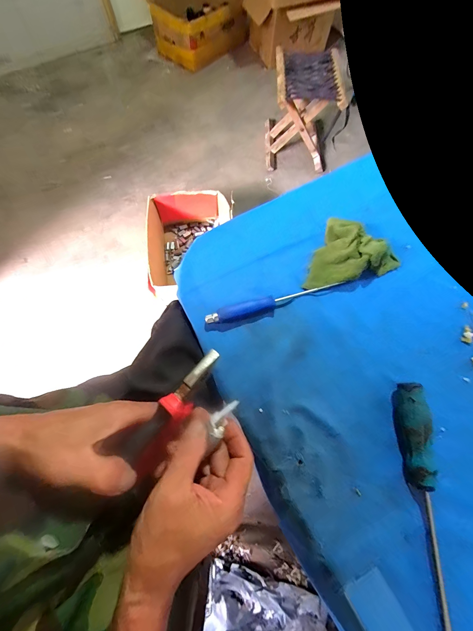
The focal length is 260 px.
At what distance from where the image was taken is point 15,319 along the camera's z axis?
42.59 inches

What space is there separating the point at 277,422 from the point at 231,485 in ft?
0.318

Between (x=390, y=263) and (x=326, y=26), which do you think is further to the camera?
(x=326, y=26)

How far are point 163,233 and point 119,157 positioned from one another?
0.539 meters

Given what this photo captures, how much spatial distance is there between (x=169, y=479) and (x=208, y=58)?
2.022 metres

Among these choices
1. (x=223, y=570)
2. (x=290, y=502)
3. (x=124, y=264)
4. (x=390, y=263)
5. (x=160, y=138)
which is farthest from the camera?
(x=160, y=138)

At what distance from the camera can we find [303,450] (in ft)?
0.965

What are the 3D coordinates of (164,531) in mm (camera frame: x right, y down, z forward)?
(-55, 166, 201)

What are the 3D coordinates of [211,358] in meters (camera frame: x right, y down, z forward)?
(-0.025, 0.043, 0.264)

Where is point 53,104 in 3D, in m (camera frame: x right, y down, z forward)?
(-0.944, -1.091, 1.352)

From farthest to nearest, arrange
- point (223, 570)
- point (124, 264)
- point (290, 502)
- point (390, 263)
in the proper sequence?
point (124, 264)
point (223, 570)
point (390, 263)
point (290, 502)

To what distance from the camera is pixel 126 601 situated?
19.2cm

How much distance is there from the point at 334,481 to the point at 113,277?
113.8 centimetres

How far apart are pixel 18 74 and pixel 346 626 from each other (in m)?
2.512

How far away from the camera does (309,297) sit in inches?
13.77

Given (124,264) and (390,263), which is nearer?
(390,263)

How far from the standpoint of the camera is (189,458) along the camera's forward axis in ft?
0.751

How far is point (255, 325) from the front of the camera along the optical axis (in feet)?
1.121

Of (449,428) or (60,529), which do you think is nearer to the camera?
(60,529)

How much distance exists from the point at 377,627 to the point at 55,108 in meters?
2.098

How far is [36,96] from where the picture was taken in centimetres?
132.4

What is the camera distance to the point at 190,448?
0.767 feet

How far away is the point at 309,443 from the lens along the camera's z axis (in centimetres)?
29.7
